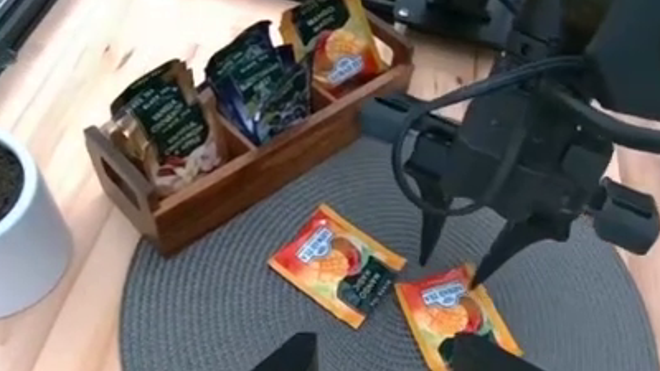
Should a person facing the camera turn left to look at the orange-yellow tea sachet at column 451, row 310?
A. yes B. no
A

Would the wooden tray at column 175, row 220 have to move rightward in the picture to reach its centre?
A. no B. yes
B

